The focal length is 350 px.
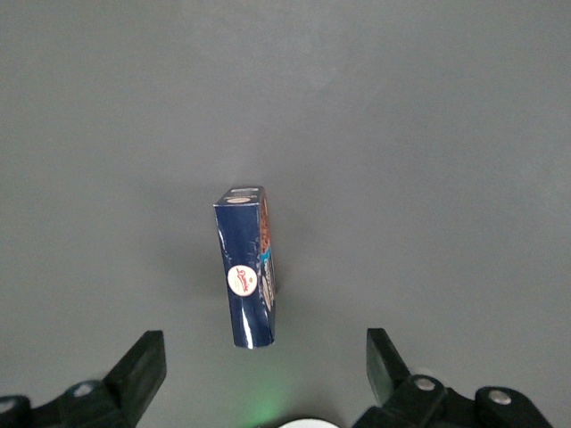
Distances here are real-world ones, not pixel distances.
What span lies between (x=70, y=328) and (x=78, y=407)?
1.623 feet

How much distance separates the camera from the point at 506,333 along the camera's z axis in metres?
0.501

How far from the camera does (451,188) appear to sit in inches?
16.93

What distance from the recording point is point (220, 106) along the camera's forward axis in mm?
394

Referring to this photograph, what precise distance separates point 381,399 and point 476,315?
451 mm

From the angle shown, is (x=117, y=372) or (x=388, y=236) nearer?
(x=117, y=372)

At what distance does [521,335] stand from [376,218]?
29.3 cm

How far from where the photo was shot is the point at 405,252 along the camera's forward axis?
1.512ft

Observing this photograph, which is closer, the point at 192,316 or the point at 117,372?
the point at 117,372

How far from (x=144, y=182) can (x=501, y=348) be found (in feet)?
1.823

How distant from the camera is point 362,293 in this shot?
18.92 inches

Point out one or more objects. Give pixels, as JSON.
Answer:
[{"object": "box", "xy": [248, 276]}]

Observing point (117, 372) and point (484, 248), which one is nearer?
point (117, 372)

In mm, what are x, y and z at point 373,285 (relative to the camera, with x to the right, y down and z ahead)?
(118, 93, 477)

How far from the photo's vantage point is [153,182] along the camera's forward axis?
433 mm

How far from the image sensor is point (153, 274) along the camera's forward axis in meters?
0.480

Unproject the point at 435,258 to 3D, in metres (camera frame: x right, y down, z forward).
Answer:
(0.199, 0.053, 0.465)

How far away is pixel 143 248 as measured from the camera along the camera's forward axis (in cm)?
46.8
